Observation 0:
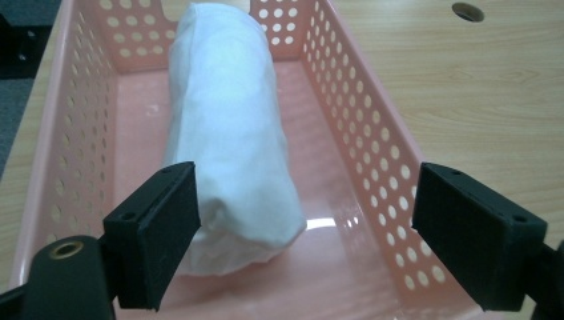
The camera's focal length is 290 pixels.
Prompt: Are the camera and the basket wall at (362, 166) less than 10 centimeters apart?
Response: no

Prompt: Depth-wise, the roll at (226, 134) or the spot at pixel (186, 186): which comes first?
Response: spot at pixel (186, 186)

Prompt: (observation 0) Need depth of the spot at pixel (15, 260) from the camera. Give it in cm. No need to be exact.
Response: 12

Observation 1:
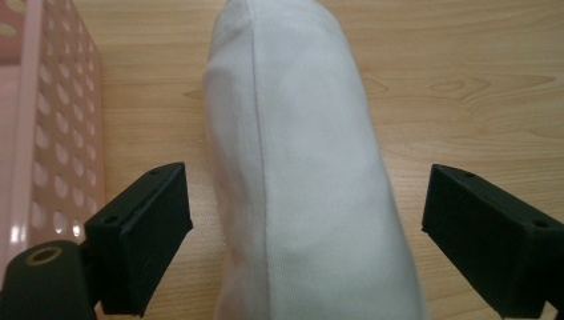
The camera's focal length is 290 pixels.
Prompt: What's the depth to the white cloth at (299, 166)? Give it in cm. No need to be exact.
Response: 8

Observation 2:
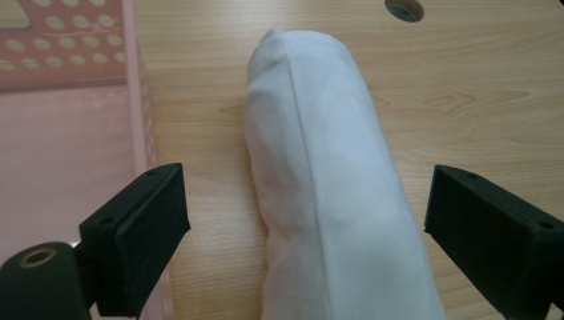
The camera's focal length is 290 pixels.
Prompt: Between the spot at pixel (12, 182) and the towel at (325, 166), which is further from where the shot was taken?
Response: spot at pixel (12, 182)

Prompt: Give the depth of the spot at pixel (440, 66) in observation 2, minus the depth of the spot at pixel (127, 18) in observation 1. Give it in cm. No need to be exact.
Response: 8

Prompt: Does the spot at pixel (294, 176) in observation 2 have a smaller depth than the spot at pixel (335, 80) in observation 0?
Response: yes

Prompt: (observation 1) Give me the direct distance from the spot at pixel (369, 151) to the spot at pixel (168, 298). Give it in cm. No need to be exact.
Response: 13

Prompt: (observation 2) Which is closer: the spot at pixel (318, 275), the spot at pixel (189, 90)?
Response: spot at pixel (318, 275)

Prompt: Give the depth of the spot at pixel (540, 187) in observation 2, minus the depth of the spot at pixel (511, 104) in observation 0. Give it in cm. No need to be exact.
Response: -7

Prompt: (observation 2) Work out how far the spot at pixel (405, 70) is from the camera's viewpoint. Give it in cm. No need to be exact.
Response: 30

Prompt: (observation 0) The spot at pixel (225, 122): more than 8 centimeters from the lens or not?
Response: yes

